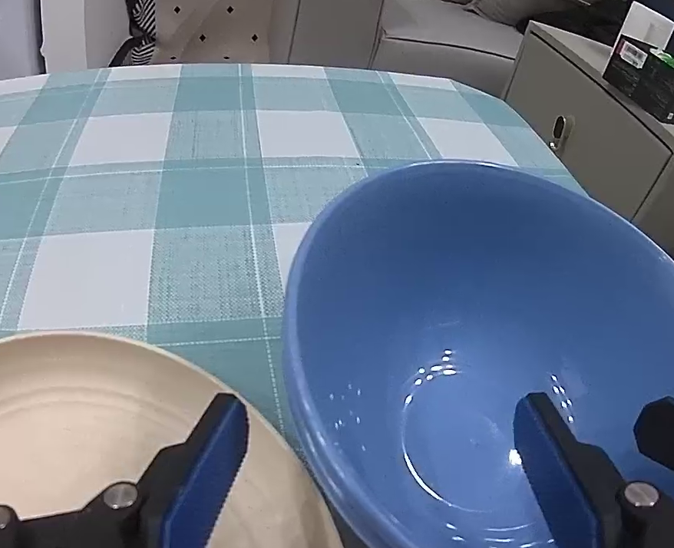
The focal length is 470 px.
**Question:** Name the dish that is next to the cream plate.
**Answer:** The blue bowl

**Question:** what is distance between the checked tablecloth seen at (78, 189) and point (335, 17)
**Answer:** It's about 749 millimeters.

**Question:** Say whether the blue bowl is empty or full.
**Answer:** Empty

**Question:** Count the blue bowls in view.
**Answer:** There is one blue bowl.

